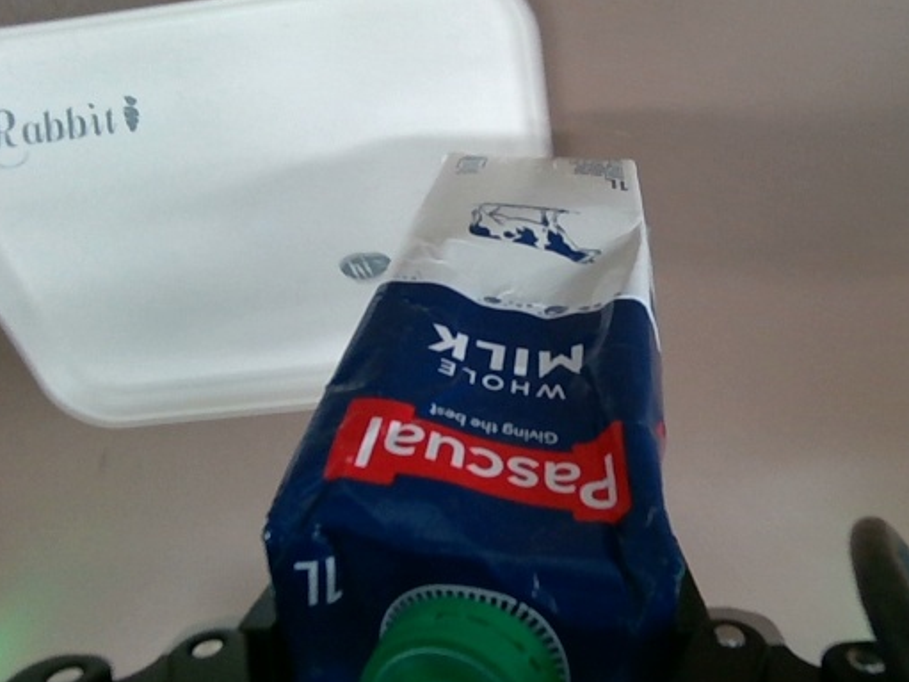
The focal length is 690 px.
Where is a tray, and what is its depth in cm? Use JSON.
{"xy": [191, 273], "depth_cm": 36.2}
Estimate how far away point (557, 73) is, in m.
0.315
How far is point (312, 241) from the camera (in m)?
0.353
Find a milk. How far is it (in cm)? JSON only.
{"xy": [495, 431], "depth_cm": 12.6}
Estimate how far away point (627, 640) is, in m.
0.103
